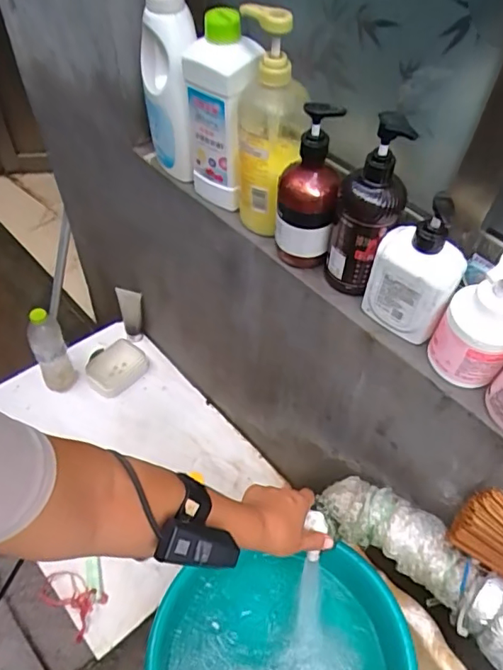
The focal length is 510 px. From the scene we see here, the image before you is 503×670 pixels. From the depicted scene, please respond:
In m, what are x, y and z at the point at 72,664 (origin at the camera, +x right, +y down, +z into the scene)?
(-0.396, 0.731, 1.138)

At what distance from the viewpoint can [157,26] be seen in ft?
2.03

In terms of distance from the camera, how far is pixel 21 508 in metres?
0.31

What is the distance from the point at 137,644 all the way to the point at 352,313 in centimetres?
96.7

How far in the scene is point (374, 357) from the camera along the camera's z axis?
613mm

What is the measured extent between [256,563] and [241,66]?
686 millimetres

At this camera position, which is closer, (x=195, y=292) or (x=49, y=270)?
(x=195, y=292)

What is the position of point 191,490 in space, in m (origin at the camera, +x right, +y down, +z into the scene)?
(-0.055, 0.144, 0.475)

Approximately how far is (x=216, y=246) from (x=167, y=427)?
50.4cm

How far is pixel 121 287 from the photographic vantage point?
1158 millimetres

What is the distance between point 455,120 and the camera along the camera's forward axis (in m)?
0.59

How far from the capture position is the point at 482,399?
21.79 inches

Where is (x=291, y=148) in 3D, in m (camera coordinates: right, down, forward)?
(0.047, -0.220, 0.604)

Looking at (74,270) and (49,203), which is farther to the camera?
(49,203)

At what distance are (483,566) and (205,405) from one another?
2.226 feet

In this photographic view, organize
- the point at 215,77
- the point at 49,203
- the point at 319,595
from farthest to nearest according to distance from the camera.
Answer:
1. the point at 49,203
2. the point at 319,595
3. the point at 215,77

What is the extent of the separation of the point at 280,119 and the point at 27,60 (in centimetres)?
62.2

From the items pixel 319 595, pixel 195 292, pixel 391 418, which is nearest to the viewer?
pixel 391 418

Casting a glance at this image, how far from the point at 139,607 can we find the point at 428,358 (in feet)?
2.15

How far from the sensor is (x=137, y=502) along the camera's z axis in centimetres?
42.1

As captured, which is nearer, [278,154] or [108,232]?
[278,154]

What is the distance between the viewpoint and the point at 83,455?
0.39 m

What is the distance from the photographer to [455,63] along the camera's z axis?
19.69 inches
